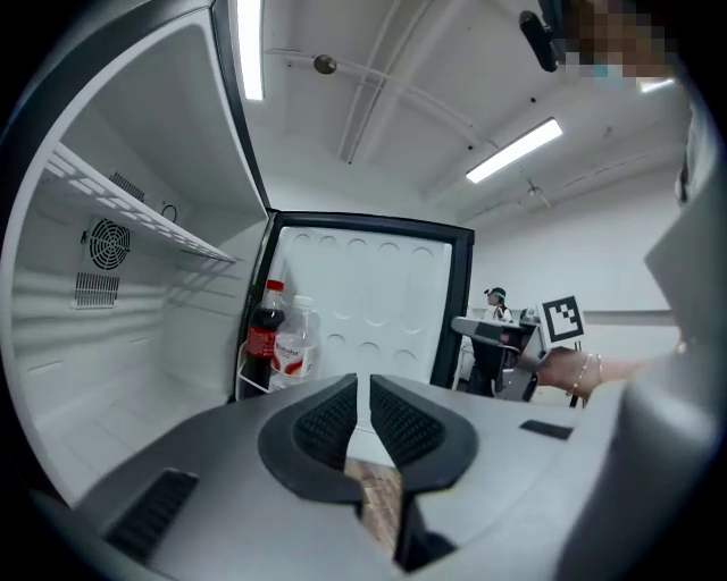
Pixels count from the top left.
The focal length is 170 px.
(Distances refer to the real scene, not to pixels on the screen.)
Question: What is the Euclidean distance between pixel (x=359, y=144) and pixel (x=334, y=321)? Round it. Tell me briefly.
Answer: Pixel (x=359, y=144) and pixel (x=334, y=321) sit about 121 inches from each other.

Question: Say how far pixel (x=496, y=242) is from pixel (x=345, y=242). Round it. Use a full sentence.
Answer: The vector from pixel (x=496, y=242) to pixel (x=345, y=242) has a length of 155 inches.

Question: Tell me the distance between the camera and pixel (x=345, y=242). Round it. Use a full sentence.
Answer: From the viewpoint of this photo, pixel (x=345, y=242) is 12 inches away.

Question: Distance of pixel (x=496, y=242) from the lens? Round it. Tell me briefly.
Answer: The z-distance from the camera to pixel (x=496, y=242) is 117 inches.

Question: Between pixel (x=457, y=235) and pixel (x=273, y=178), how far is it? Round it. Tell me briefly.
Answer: The distance separating pixel (x=273, y=178) and pixel (x=457, y=235) is roughly 120 inches.

